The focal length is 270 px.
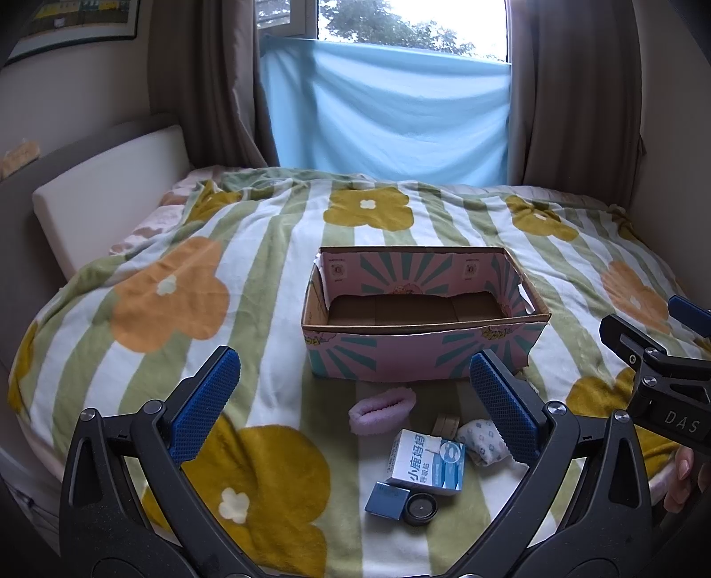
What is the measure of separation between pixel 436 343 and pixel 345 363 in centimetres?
11.5

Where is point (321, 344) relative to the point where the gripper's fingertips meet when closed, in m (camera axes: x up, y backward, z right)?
(-0.050, -0.180, -0.040)

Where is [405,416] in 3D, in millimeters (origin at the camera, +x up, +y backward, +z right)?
(-169, -285, 58)

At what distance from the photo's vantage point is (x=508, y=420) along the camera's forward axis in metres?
0.073

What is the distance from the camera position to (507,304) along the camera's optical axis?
400 millimetres

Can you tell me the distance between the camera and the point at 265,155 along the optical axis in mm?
1062

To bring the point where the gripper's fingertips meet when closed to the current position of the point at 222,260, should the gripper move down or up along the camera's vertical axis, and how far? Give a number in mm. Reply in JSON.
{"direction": "up", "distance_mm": 57}

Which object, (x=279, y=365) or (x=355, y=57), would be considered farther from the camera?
(x=355, y=57)

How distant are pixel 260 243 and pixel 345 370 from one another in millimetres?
339

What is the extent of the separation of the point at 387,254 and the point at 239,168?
0.808 m

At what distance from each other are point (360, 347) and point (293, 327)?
6.09 inches

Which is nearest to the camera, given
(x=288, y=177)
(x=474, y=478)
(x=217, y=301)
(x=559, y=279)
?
(x=474, y=478)

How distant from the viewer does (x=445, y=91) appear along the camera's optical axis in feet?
3.054

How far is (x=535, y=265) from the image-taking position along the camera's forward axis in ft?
1.810

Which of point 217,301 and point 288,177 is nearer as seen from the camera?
point 217,301

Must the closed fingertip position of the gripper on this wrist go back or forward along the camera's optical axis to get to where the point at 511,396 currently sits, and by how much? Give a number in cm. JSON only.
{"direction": "back", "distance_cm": 5.5}

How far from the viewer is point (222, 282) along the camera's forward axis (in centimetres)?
46.6

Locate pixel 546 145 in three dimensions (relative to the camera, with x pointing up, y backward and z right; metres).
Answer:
(0.524, -0.839, 0.789)

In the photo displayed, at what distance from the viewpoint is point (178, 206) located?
68.3 centimetres

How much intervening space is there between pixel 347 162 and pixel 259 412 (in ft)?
3.558

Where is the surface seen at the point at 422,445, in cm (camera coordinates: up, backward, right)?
(-19.5, -25.6, 7.5)

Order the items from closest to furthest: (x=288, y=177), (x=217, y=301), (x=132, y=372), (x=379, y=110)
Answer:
(x=132, y=372) < (x=217, y=301) < (x=288, y=177) < (x=379, y=110)

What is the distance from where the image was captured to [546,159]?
0.877 m

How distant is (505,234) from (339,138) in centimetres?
80.0

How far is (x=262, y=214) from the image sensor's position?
24.89 inches

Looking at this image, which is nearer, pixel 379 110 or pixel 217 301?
pixel 217 301

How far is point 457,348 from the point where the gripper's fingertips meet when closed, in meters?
0.225
